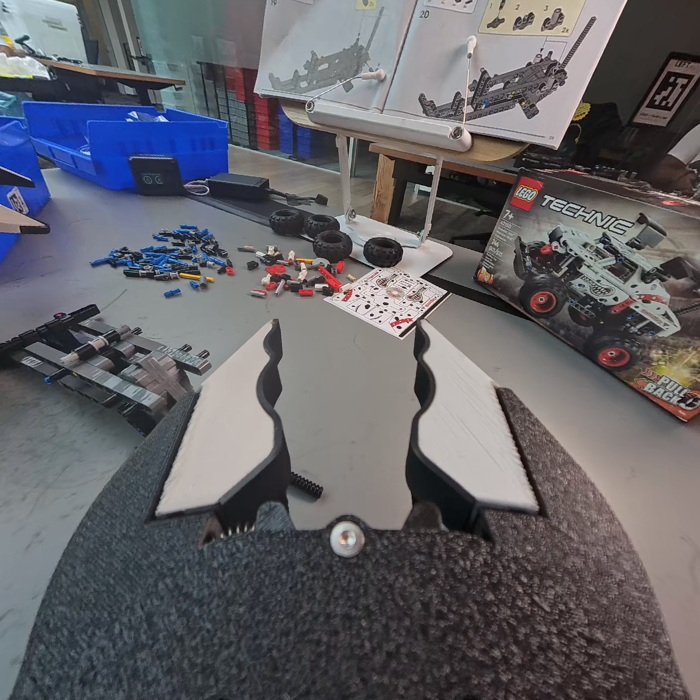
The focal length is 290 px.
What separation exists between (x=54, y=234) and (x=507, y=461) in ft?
1.843

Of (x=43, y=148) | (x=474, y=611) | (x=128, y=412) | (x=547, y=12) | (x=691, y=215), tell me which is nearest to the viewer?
(x=474, y=611)

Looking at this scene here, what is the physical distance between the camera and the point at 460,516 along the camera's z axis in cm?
6.5

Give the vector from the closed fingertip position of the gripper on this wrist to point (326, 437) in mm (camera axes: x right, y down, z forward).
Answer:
(-17, 77, 57)

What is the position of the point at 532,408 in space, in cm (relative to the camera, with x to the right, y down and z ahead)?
(15.6, 5.0, 25.1)

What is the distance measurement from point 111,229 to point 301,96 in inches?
12.63

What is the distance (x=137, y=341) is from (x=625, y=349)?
0.409m

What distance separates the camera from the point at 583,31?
27.1 centimetres

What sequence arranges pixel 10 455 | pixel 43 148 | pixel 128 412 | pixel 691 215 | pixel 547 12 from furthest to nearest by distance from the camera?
1. pixel 43 148
2. pixel 547 12
3. pixel 691 215
4. pixel 10 455
5. pixel 128 412

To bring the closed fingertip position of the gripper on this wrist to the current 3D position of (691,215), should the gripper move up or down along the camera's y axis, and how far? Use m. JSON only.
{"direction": "up", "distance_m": 0.090}

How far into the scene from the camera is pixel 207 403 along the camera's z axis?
8.5 centimetres

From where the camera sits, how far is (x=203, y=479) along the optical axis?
6.5 centimetres

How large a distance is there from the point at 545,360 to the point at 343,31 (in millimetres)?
446

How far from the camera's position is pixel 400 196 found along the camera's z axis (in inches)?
77.30

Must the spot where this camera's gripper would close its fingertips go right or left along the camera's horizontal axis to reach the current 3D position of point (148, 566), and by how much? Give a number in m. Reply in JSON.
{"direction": "left", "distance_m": 0.035}

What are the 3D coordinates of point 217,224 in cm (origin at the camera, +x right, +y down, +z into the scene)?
(-21.4, -20.3, 47.5)

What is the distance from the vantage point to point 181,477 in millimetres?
66

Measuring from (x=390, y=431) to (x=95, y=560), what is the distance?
184 mm

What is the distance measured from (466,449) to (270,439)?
4.9 cm

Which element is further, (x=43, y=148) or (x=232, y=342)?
(x=43, y=148)

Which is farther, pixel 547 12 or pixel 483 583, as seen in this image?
pixel 547 12

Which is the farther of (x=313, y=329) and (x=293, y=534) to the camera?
(x=313, y=329)

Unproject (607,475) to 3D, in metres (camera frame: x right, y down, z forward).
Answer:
(0.184, 0.090, 0.210)

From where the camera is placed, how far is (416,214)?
2990 millimetres

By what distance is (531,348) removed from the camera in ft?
1.037

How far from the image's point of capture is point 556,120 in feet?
0.944

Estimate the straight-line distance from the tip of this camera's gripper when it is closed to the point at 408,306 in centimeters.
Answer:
21.3
